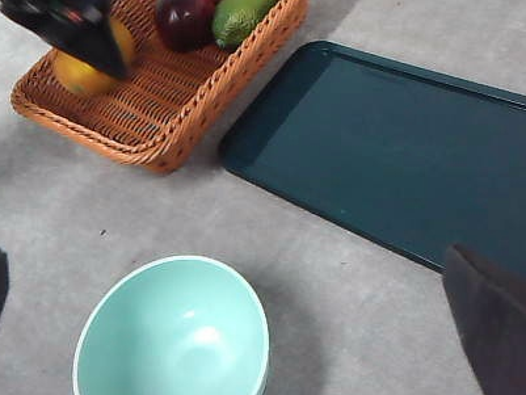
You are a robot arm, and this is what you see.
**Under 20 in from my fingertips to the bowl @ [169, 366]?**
yes

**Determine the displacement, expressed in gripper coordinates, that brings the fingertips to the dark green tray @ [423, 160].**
right 5.9 in; down 4.6 in; forward 11.9 in

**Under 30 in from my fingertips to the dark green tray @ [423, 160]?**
yes

